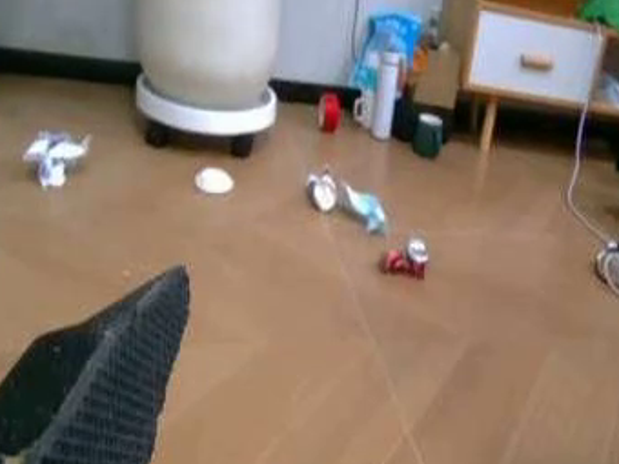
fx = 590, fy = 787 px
Give a pixel on a low cabinet, and its distance along the optical axis in m. (x=534, y=57), 1.95 m
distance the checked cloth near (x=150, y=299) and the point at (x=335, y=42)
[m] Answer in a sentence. I'd need a view that shows the checked cloth, and this one doesn't.
Report the depth value at the point at (x=101, y=122). [m] Tell me briefly. 1.77 m or so.
